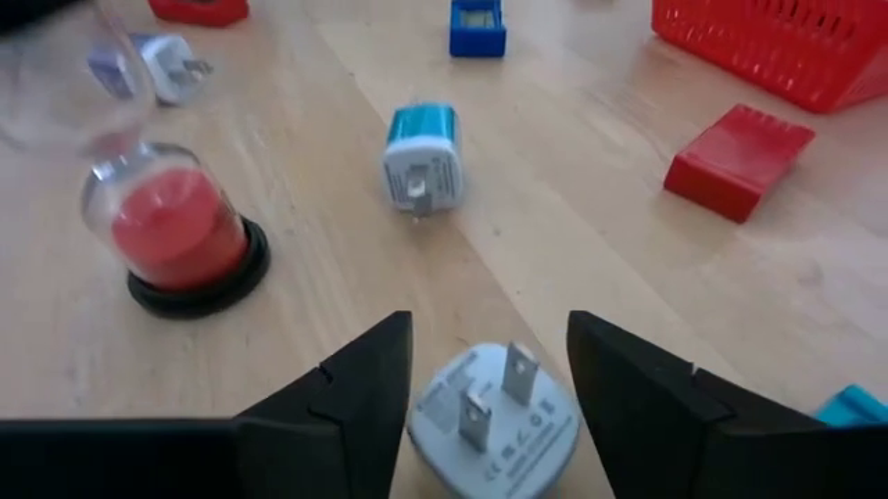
Query: With a tolerance of 20 mm, is the gripper pointed at the blue-white plug? (yes/no)
Result: no
Query: Left or right of the claw is the red block?
Result: right
Query: how far forward along the gripper's axis is the blue-white plug relative to the finger tips
Result: 69 mm
Query: how much further forward from fingertips to the red block
Result: 85 mm
